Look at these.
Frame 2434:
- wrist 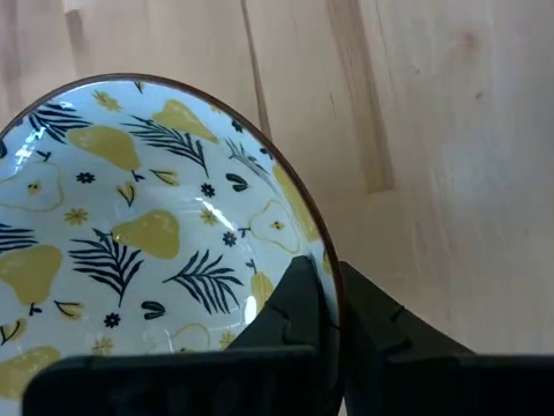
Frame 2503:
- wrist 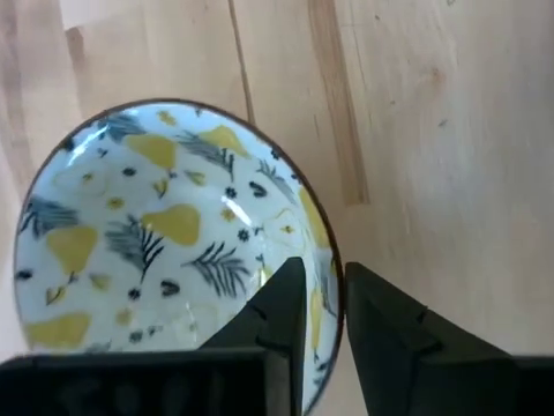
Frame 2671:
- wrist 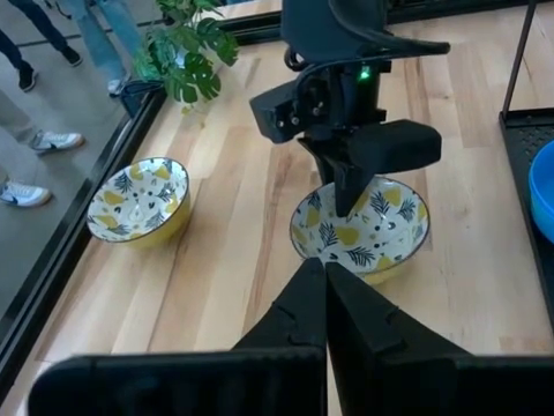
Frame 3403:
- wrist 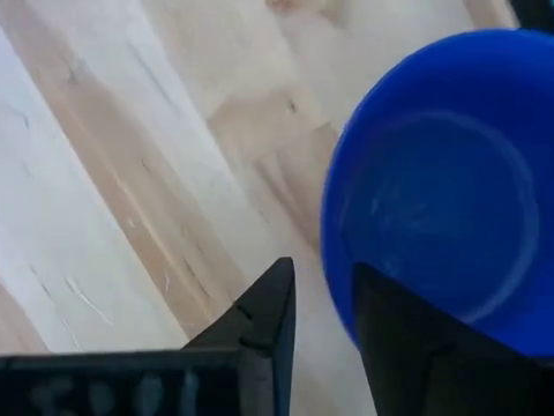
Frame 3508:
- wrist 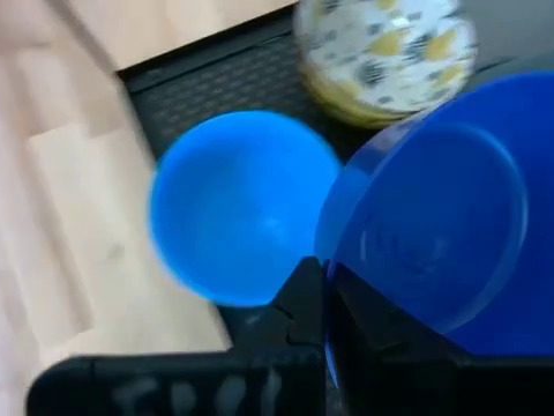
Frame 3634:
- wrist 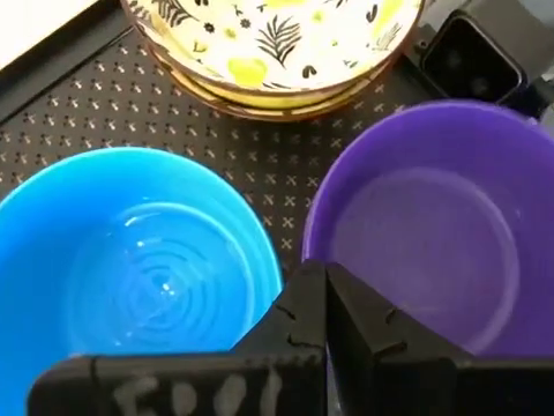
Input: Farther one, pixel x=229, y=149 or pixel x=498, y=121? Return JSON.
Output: {"result": "pixel x=229, y=149"}
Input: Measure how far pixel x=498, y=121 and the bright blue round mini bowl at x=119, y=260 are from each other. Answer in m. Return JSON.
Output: {"result_m": 0.177}
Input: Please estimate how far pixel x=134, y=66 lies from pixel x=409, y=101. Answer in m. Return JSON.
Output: {"result_m": 0.154}
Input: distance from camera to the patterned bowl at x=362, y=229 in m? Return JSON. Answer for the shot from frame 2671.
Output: {"result_m": 0.367}
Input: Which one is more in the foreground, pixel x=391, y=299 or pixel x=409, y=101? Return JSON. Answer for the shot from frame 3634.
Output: {"result": "pixel x=391, y=299"}
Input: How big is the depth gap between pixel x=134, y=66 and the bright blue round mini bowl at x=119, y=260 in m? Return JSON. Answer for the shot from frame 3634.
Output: {"result_m": 0.031}
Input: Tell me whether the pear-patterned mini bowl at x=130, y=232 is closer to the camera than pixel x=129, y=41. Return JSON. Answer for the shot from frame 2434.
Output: {"result": true}
